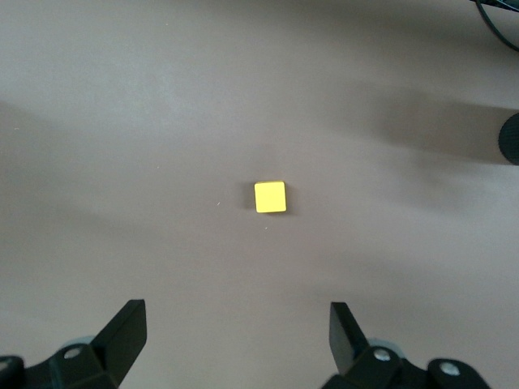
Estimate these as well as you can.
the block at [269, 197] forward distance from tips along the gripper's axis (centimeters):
36.6
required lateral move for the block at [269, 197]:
right
